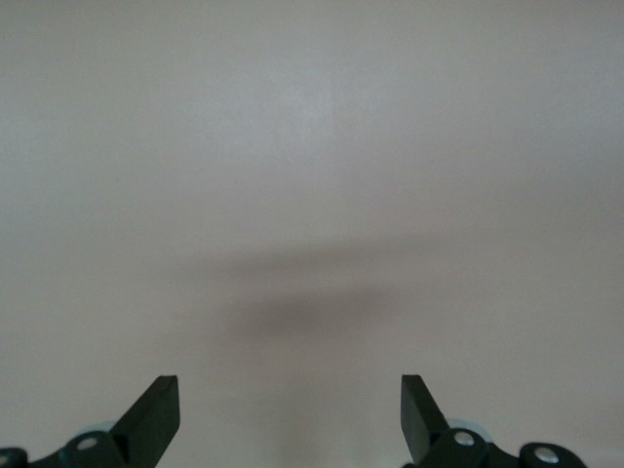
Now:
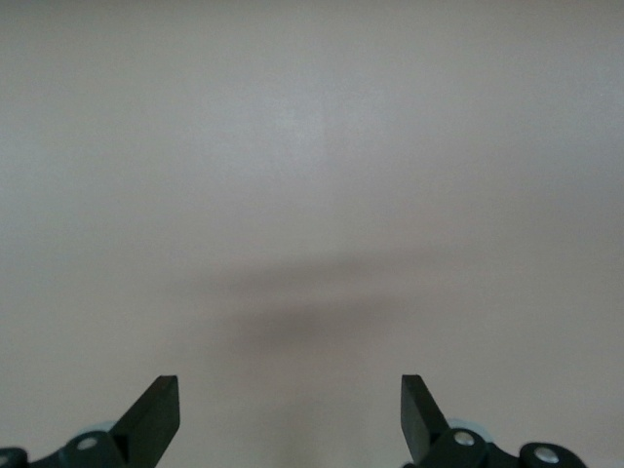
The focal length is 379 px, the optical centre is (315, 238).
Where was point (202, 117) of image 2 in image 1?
[204, 92]
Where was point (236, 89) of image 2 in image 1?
[240, 62]
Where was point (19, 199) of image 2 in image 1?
[10, 176]
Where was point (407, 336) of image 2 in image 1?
[413, 325]
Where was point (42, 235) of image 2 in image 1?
[36, 214]
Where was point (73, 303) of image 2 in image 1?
[69, 286]
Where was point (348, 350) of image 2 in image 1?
[353, 338]
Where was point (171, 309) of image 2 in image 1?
[170, 293]
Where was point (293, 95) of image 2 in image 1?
[301, 70]
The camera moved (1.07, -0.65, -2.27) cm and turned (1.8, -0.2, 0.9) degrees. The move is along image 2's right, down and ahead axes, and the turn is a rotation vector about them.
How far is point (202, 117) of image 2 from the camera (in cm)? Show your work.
In image 1: (204, 92)
Lens distortion: small
Corrected for the turn = (204, 92) rotated by (-1.8, 0.2, -0.9) degrees = (205, 107)
Parallax in y = 107 - 117 = -10 px
Pixels from centre = 107 - 238 = -131 px
Depth = (focal length · move down - pixels from centre · move ahead) / parallax = (379 · (-0.65) - (-131) · (-2.27)) / (-10) = (-246.35 - 297.37) / (-10) = -543.72 / (-10) = 54.4 cm
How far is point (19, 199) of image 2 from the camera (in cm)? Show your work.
In image 1: (10, 176)
Lens distortion: small
Corrected for the turn = (10, 176) rotated by (-1.8, 0.2, -0.9) degrees = (13, 193)
Parallax in x = 13 - 19 = -6 px, too small to triangulate
Depth by eye ≈ 55.5 cm
